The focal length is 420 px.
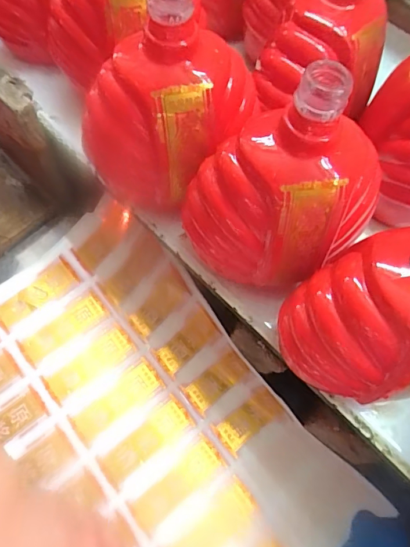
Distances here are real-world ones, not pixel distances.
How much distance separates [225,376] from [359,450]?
0.467ft

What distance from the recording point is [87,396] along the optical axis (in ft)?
1.35

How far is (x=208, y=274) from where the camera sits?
33.1cm

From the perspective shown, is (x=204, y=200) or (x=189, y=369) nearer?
(x=204, y=200)

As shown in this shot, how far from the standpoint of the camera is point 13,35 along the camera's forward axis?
0.38 m

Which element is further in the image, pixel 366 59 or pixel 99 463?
pixel 99 463

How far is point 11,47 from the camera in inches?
15.77

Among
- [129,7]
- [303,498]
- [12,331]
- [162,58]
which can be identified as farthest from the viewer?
[12,331]

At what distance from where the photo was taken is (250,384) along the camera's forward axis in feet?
1.32

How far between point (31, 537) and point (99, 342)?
0.603ft

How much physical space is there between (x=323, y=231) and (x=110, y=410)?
274mm

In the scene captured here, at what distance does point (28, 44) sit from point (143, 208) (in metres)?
0.20

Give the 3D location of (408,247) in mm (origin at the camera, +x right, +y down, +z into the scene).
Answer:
(102, -13, 211)

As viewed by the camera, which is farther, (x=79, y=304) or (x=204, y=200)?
(x=79, y=304)

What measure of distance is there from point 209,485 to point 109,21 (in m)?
0.39

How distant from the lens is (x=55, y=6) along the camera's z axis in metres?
0.32

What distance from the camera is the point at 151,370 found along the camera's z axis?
42.1cm

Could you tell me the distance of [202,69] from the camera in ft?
0.87

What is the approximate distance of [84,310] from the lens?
1.441 ft

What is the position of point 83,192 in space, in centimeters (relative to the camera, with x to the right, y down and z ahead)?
(-13.6, -9.1, 47.3)

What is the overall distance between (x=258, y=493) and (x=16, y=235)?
1.174 feet

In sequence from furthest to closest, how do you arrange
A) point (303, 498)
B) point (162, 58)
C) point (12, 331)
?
1. point (12, 331)
2. point (303, 498)
3. point (162, 58)

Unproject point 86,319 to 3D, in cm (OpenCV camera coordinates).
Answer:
(-12.3, 4.8, 43.7)
